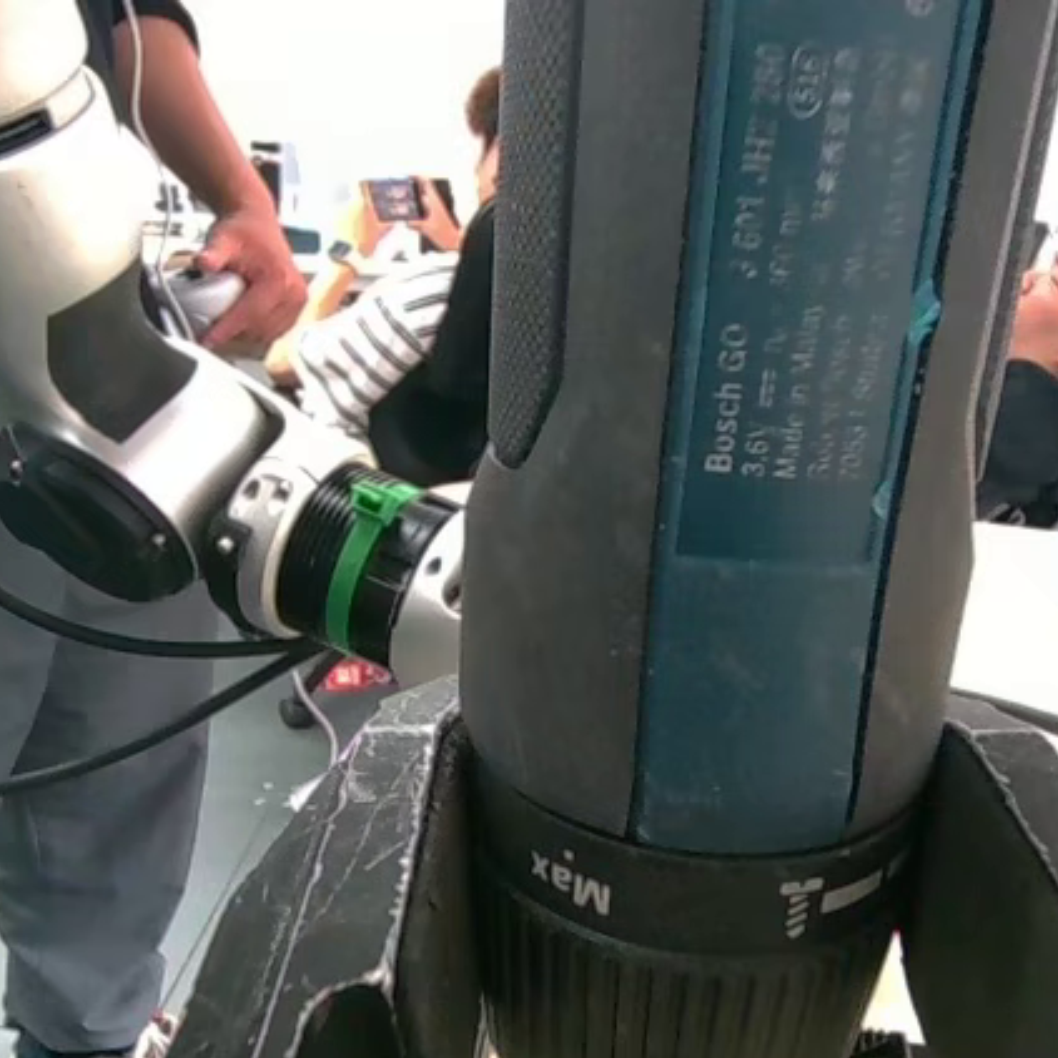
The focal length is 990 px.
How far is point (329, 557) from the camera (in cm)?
27.6
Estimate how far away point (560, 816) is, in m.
0.071
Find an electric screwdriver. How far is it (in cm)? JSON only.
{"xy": [718, 520], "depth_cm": 6.2}
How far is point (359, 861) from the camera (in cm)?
6.3
